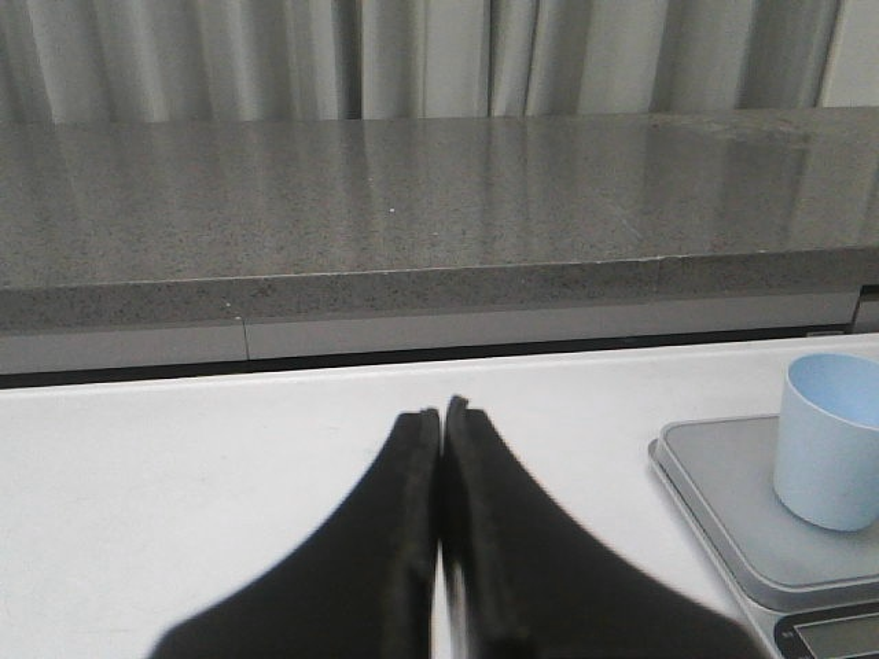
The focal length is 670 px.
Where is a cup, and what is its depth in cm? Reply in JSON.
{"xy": [826, 479], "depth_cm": 37.6}
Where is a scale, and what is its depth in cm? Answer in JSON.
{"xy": [804, 580], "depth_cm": 36.7}
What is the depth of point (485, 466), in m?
0.097
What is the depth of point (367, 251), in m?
0.615
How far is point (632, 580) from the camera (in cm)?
6.7
